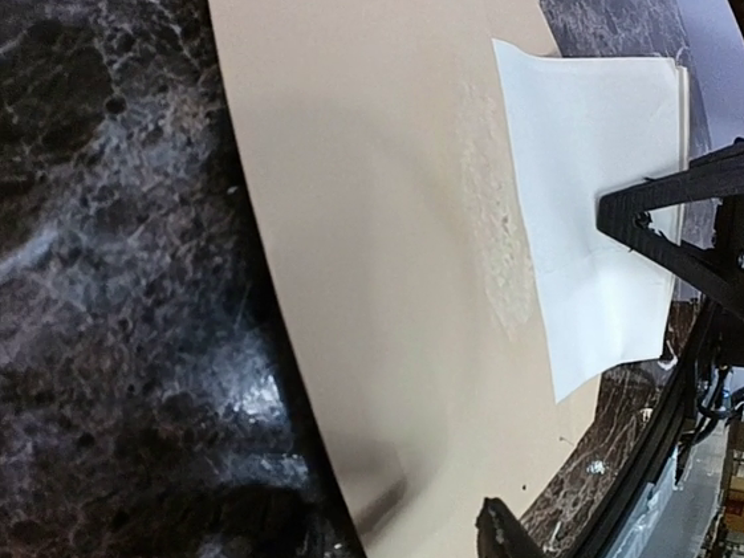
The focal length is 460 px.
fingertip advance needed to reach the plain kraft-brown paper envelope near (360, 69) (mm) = 48
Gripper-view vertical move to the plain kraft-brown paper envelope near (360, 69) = up
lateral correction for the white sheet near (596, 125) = right
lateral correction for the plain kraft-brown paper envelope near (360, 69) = left
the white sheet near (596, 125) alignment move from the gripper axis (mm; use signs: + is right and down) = [76, -78]
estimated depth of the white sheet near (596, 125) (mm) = 157
